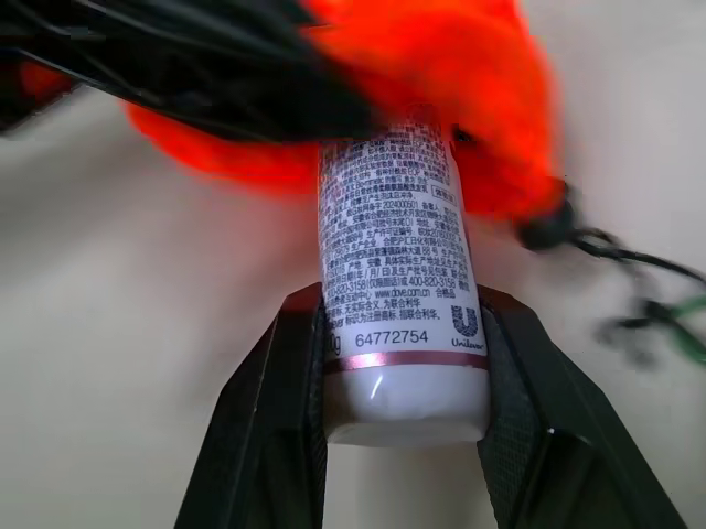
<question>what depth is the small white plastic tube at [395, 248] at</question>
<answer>7.4 cm</answer>
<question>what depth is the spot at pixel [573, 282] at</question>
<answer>12.8 cm</answer>
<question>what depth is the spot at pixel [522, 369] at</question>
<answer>6.3 cm</answer>
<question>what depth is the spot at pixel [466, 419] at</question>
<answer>6.7 cm</answer>
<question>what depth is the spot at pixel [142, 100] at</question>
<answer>8.4 cm</answer>
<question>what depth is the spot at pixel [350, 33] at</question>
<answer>7.9 cm</answer>
